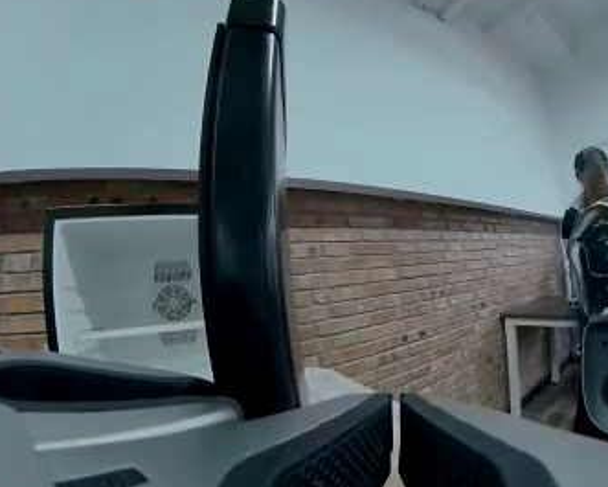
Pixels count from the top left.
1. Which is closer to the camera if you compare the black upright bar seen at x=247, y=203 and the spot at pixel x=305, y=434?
The spot at pixel x=305, y=434.
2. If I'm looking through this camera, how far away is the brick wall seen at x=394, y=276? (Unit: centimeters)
116.3 cm.
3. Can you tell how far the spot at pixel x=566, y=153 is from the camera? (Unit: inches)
71.7 in.
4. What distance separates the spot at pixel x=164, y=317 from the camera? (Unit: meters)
0.659 m.
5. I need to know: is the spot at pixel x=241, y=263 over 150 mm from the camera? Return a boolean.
False
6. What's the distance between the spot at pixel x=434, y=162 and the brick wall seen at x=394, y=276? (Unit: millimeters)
589 mm.
